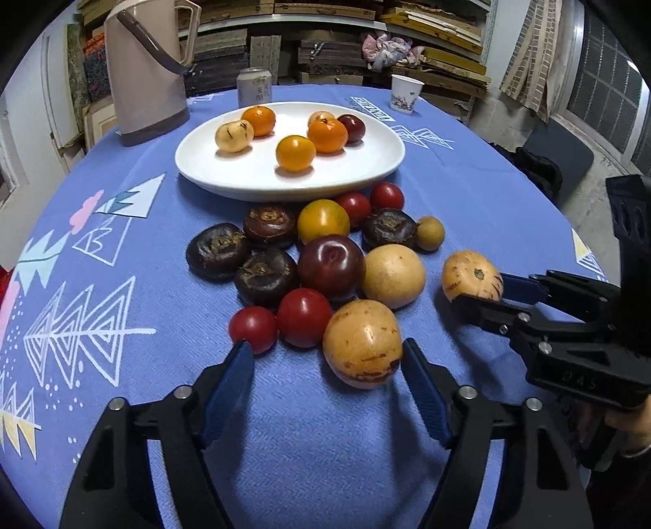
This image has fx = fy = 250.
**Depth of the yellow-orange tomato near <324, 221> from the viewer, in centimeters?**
The yellow-orange tomato near <324, 221> appears at a camera distance of 16.1 cm.

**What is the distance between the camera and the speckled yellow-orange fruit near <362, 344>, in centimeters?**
The distance from the camera to the speckled yellow-orange fruit near <362, 344> is 10.2 cm.

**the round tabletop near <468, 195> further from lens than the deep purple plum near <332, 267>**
yep

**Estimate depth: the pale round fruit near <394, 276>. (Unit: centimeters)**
The camera is separated from the pale round fruit near <394, 276> by 14.4 cm.

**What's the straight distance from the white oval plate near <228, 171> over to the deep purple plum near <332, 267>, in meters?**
A straight line from the white oval plate near <228, 171> to the deep purple plum near <332, 267> would be 0.180 m long.

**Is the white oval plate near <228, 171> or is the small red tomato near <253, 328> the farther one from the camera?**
Of the pair the white oval plate near <228, 171> and the small red tomato near <253, 328>, the one farther out is the white oval plate.

